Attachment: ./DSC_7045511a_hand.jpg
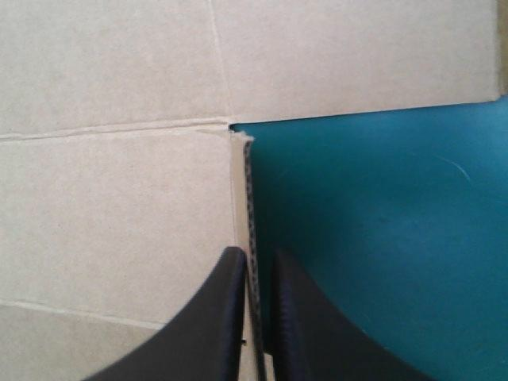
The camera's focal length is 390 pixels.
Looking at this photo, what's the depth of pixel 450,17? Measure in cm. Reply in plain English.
It's about 13.3cm away.
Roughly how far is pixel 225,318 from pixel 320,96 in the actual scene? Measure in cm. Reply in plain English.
It comes to 10.0cm.
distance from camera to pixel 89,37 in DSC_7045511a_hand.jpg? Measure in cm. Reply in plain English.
About 19.1cm.
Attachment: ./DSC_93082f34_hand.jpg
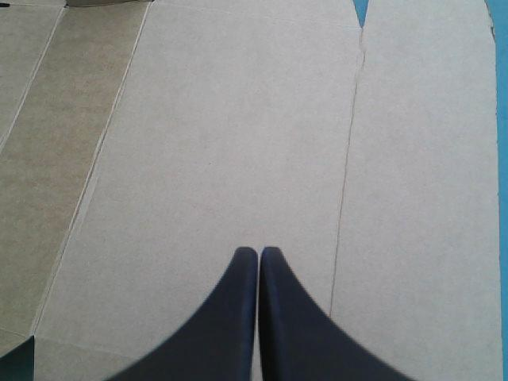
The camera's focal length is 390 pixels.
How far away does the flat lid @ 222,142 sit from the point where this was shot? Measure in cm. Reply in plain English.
Approximately 30.2cm.
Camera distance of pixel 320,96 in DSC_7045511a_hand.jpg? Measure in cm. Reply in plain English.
About 15.4cm.
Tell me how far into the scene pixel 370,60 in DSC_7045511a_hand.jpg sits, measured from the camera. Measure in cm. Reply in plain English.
Approximately 14.6cm.
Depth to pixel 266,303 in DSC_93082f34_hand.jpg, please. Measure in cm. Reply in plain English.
I'd estimate 9.0cm.
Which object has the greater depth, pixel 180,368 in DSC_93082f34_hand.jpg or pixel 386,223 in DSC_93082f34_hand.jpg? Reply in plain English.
Pixel 386,223 in DSC_93082f34_hand.jpg is the more distant one.
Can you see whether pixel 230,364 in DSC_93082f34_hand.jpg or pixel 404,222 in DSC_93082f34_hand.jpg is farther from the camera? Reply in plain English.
Looks like pixel 404,222 in DSC_93082f34_hand.jpg.
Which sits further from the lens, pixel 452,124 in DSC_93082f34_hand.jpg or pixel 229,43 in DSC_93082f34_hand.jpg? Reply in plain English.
That would be pixel 229,43 in DSC_93082f34_hand.jpg.
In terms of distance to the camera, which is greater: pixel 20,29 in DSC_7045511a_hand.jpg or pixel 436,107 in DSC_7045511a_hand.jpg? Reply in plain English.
I'd go with pixel 20,29 in DSC_7045511a_hand.jpg.
